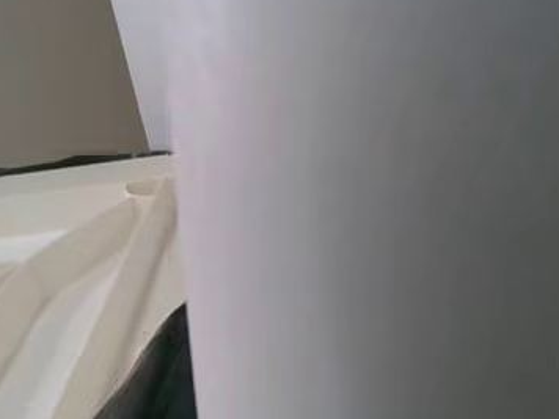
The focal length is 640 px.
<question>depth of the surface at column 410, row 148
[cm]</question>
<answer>About 4.4 centimeters.</answer>
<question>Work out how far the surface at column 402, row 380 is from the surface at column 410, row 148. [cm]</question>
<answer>About 1.9 centimeters.</answer>
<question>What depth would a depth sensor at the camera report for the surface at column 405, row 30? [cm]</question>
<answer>About 4.2 centimeters.</answer>
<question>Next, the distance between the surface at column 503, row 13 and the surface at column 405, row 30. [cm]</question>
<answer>About 0.6 centimeters.</answer>
